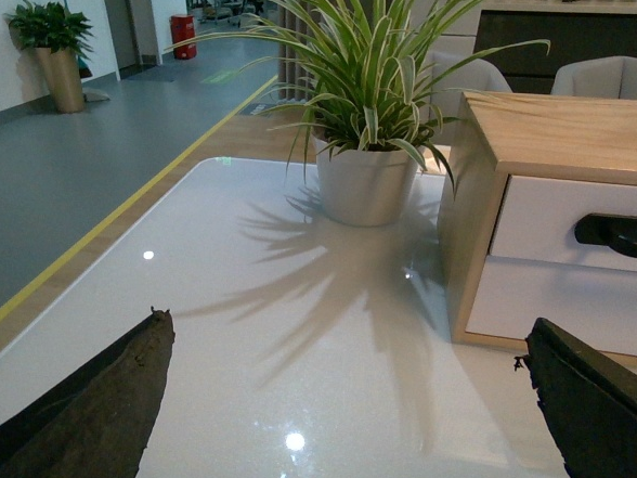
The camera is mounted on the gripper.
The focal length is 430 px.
### Find which of the point at (37, 375) and the point at (374, 36) lies farther from the camera.
the point at (374, 36)

### Report the depth value at the point at (347, 219). (in cm)
approximately 68.5 cm

### From this vantage point, how far off is the point at (459, 433) (cm)?
approximately 38.5 cm

### distance camera the point at (47, 349)
(in cm)
approximately 45.0 cm

### How much distance separates the camera from the point at (400, 466) (cm)?
approximately 35.6 cm

### Could you check if the point at (506, 274) is closer to the camera than 90 cm? Answer yes or no.
yes

